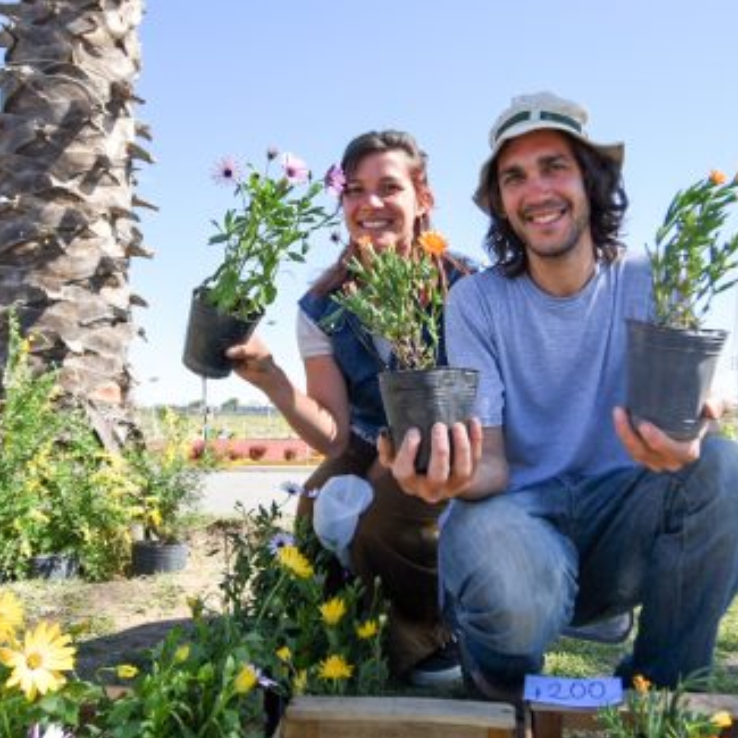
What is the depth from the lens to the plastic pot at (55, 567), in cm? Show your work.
Opposite edges: (32, 567), (79, 567)
True size across the view ≈ 19.6 cm
Size in pixels = 79 − 32 = 47 px
Focal length ≈ 920 px
Distance = focal length × true size ÷ size in pixels = 920 × 19.6 ÷ 47 = 383.7 cm
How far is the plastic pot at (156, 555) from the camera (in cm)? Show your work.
Opposite edges: (131, 557), (188, 557)
True size across the view ≈ 25.1 cm
Size in pixels = 188 − 131 = 57 px
Distance = focal length × true size ÷ size in pixels = 920 × 25.1 ÷ 57 = 405.1 cm
